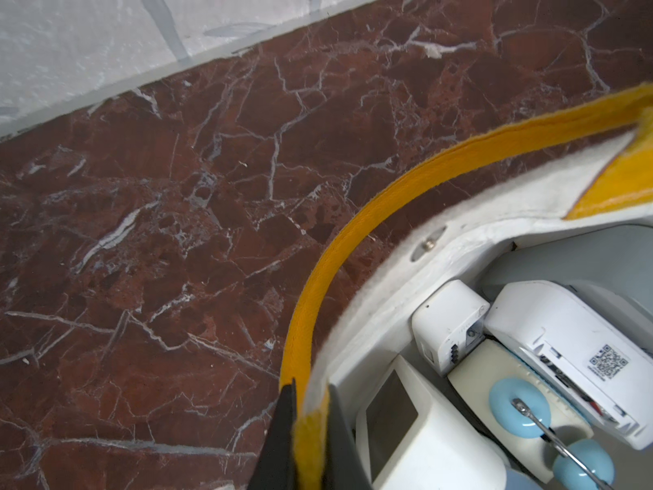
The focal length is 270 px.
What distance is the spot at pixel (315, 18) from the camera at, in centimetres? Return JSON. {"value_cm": 38.2}
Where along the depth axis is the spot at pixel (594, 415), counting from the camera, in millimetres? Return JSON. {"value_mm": 179}
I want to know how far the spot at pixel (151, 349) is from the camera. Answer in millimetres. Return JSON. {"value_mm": 289}
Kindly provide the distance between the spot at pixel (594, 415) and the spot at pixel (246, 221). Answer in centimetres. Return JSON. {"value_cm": 31.8}
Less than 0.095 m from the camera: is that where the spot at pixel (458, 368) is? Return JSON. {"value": false}
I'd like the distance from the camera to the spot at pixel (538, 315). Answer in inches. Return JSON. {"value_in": 7.3}
